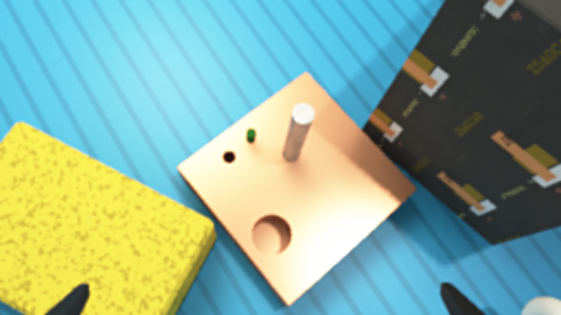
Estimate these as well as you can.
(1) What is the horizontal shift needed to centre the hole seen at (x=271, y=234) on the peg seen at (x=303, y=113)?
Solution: 0.040 meters
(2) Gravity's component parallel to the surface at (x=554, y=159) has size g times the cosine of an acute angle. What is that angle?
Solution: 0°
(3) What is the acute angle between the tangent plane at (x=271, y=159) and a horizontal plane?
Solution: 0°
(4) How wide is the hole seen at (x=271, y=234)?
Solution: 0.019 meters
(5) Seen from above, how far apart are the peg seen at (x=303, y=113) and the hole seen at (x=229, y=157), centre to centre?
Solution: 0.030 meters
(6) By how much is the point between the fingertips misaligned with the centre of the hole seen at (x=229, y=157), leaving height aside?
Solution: 0.067 meters
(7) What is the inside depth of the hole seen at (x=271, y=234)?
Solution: 0.016 meters
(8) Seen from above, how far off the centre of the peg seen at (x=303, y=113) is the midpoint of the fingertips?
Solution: 0.069 meters
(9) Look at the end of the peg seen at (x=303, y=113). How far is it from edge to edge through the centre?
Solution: 0.009 meters
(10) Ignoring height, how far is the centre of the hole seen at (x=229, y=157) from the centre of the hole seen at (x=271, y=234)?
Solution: 0.042 meters
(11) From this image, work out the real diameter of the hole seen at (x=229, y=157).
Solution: 0.007 meters
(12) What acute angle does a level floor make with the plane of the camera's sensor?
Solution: 19°
